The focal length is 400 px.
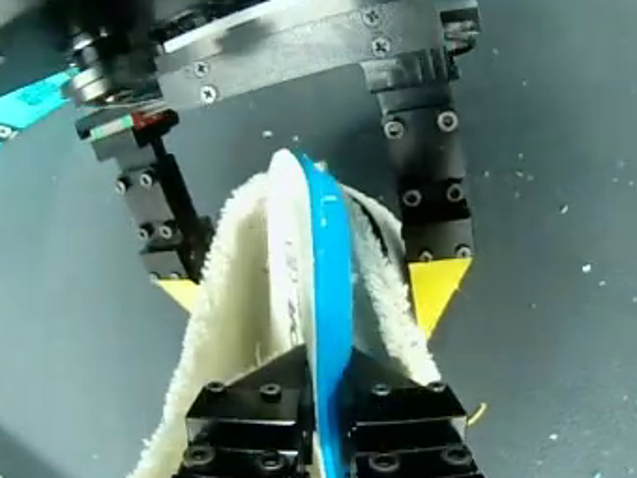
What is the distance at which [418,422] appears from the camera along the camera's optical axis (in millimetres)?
73

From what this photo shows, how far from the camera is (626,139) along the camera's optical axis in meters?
0.131

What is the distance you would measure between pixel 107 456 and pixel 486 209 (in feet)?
0.859

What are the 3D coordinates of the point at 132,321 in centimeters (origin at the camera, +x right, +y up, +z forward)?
(-10.4, -4.8, 20.3)

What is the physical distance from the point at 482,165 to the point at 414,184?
0.223ft

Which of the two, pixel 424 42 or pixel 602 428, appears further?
pixel 602 428

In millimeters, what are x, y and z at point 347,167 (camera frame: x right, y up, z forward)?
(13, 31, 171)

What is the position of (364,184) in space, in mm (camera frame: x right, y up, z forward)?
(20, 23, 168)

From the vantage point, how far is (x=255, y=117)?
189 millimetres

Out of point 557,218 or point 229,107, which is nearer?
point 557,218

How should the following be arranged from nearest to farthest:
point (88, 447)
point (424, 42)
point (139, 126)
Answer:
point (424, 42)
point (139, 126)
point (88, 447)

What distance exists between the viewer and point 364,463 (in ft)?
0.214

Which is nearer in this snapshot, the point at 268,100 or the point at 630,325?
the point at 630,325

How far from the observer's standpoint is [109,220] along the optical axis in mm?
216

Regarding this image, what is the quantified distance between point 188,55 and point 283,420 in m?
0.086

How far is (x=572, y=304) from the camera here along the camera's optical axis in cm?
13.5

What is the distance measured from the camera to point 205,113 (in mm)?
200

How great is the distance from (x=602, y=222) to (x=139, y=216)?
7.13 inches

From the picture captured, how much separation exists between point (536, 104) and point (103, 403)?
0.286 meters

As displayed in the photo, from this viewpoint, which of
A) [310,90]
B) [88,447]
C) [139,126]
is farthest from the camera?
[88,447]

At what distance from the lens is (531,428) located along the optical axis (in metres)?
0.134

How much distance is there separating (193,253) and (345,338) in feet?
0.235

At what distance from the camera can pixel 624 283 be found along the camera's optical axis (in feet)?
0.418
